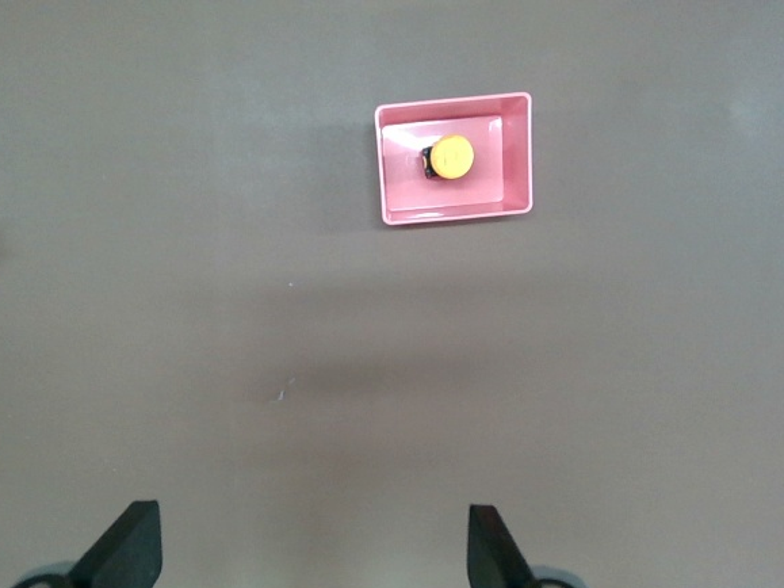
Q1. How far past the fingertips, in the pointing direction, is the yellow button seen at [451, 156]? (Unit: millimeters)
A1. 335

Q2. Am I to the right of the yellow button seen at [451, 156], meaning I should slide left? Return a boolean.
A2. False

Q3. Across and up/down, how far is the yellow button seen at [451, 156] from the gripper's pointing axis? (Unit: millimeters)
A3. 103 to the right, 178 up

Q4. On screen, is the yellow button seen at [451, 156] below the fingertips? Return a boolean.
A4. False

